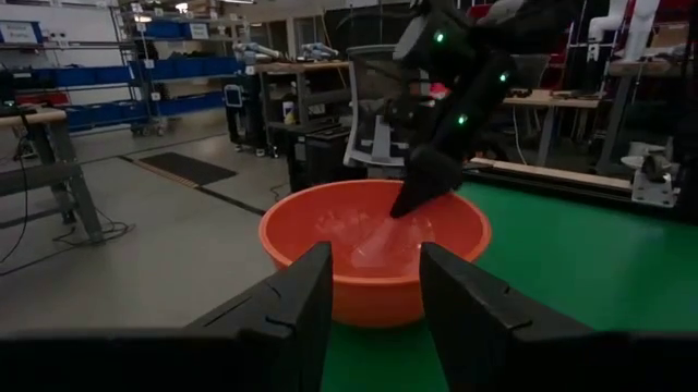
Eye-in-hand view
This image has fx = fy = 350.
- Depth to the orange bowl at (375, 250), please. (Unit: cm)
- about 41.7 cm
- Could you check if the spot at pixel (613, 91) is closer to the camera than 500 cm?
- yes
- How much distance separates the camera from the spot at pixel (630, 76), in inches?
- about 74.2 in
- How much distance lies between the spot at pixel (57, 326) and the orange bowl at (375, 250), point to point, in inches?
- about 74.7 in
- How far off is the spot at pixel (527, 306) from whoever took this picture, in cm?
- about 6.6 cm
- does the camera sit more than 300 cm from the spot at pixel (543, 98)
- no
